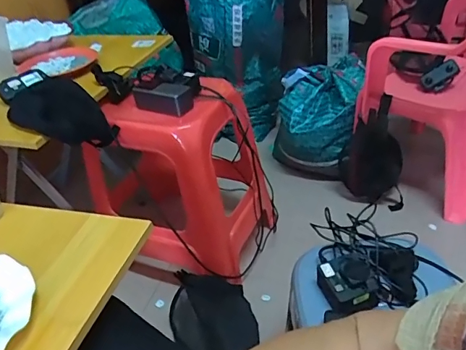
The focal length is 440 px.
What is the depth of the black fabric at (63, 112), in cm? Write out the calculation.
Endpoints: (16, 93), (119, 130)
True size ≈ 22.3 cm
Size in the image = √((119 − 16)² + (130 − 93)²) = 109 px
Depth = focal length × true size / size in the image = 440 × 22.3 / 109 = 90.0 cm
